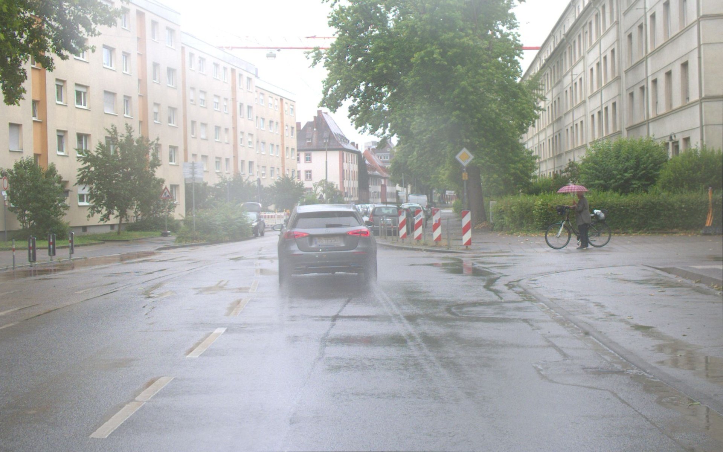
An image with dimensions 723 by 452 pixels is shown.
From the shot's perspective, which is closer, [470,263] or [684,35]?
[470,263]

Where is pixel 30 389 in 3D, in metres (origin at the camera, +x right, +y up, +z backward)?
(-2.74, -1.39, -10.77)

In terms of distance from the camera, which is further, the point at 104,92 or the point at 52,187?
the point at 104,92

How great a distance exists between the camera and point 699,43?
50.4 meters

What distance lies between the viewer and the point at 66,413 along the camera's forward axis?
9476 millimetres

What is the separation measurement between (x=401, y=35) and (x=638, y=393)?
54.7 metres

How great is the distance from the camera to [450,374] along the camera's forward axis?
4002 cm

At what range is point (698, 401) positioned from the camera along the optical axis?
10272mm

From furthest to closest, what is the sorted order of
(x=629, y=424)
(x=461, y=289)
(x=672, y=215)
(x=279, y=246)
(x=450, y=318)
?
(x=450, y=318) > (x=672, y=215) > (x=461, y=289) > (x=279, y=246) > (x=629, y=424)

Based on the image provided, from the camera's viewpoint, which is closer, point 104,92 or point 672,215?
point 672,215

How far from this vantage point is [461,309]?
4009 cm

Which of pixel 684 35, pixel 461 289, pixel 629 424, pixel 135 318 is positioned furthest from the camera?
pixel 684 35

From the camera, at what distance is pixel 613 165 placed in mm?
45867

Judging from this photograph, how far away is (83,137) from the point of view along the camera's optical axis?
7195 cm

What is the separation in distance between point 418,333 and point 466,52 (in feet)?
65.5

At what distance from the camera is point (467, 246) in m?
37.4

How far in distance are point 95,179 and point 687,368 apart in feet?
204

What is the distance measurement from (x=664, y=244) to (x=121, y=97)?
49.6 metres

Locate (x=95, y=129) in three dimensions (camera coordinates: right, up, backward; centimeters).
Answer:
(-1511, 525, -7401)

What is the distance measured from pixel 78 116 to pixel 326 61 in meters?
15.1

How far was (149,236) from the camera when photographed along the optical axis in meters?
70.2

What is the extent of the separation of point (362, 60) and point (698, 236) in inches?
1150

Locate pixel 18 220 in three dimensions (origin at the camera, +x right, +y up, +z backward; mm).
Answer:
(-16597, 57, -62807)
